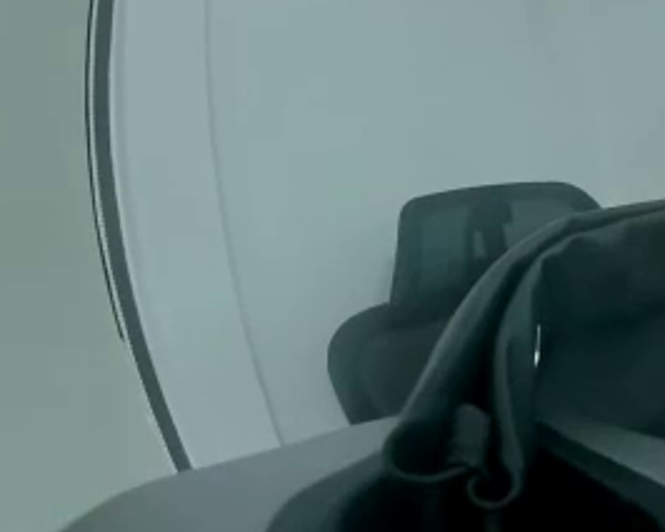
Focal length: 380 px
[INFO] the surface at (458, 53) camera depth (cm): 70.7
[INFO] depth to the chair seen at (468, 243) (cm): 54.0
[INFO] distance from the chair seen at (468, 243) to the surface at (548, 43) (cm): 82.6
